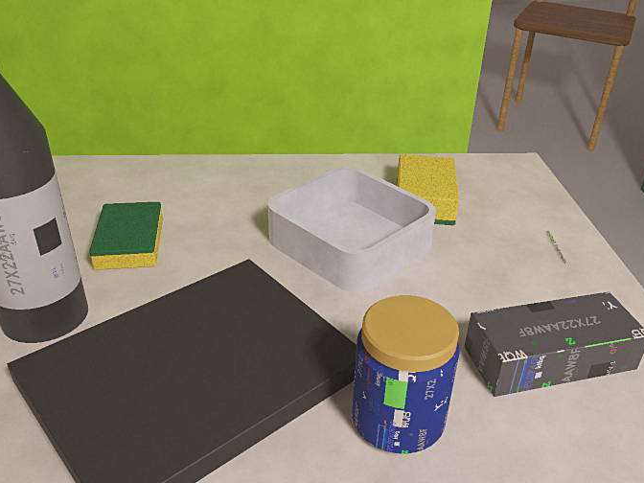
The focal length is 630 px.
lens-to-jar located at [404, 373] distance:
441 mm
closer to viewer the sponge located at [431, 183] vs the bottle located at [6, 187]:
the bottle
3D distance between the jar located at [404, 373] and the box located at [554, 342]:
171 mm
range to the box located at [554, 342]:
534 mm
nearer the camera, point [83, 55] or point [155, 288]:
point [155, 288]
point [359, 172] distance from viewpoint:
776 mm
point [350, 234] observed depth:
742 mm
